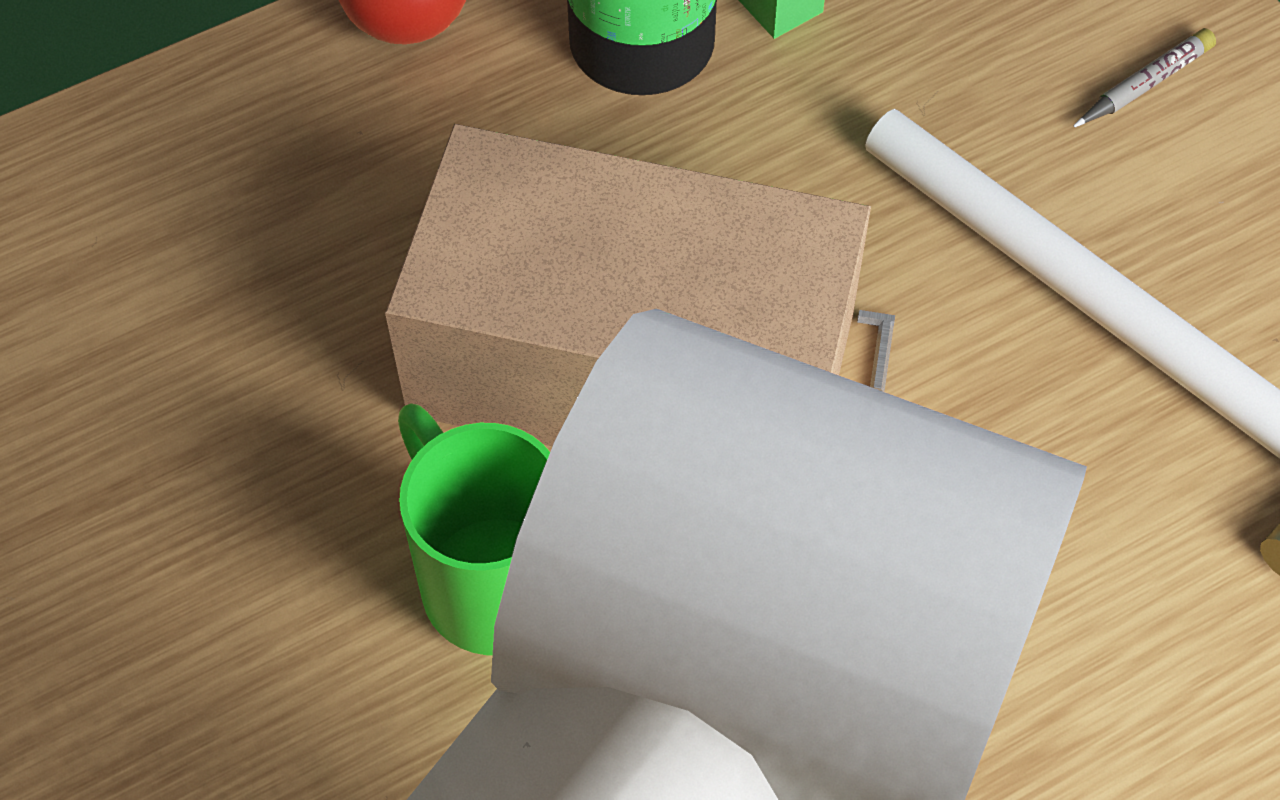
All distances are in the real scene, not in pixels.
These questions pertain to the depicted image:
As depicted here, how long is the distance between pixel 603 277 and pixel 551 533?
0.502 metres

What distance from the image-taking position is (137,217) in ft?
3.237

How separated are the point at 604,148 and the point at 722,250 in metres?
0.162

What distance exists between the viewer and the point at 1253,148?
1005mm

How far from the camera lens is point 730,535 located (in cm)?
35.8

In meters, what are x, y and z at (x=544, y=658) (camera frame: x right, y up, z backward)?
(-0.018, -0.048, -0.373)

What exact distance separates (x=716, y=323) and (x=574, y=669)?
48.6 centimetres

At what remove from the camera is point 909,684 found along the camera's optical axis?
0.349 metres

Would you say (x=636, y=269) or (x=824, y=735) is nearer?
(x=824, y=735)

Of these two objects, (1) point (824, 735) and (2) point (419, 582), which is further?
(2) point (419, 582)

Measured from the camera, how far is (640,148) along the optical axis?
1.006m

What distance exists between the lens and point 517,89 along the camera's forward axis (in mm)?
1025

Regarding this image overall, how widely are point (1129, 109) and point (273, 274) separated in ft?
1.436

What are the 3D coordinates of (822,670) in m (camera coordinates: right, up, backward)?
(0.032, -0.048, -0.353)

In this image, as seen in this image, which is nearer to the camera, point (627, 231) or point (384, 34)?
point (627, 231)

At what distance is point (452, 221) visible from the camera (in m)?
0.874

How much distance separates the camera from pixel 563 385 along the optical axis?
869 mm

